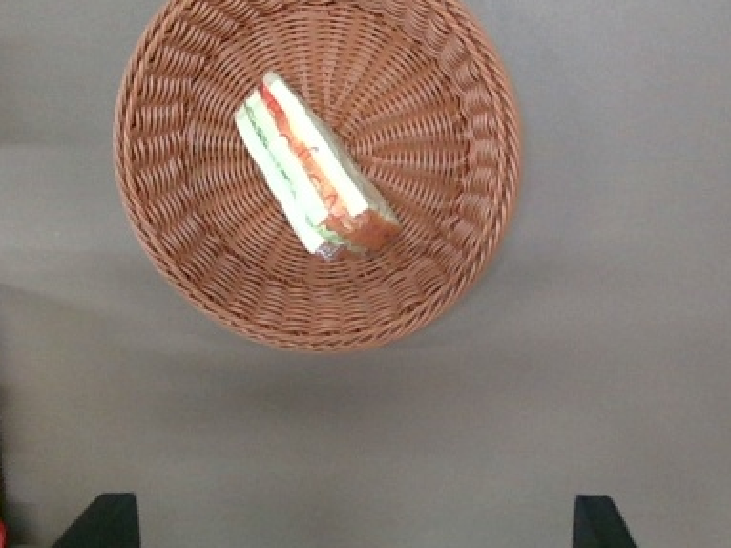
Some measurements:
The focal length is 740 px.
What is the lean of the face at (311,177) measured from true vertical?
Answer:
50°
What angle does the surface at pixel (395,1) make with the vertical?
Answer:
28°
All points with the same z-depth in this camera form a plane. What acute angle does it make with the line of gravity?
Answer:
75°
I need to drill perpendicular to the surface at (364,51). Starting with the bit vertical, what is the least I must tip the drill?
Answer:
3°
